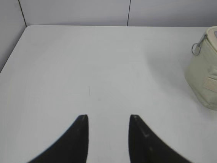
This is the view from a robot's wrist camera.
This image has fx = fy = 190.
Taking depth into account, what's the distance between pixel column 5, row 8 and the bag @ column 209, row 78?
My estimate is 505 millimetres.
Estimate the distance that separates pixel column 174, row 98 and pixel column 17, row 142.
314 millimetres or so.
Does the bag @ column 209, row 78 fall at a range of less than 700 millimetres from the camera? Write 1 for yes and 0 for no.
1
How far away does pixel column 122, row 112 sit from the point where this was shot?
Roughly 373 millimetres from the viewpoint.
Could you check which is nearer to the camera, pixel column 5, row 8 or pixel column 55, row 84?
It looks like pixel column 55, row 84 is nearer.
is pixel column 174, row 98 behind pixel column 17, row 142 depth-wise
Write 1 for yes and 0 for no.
1
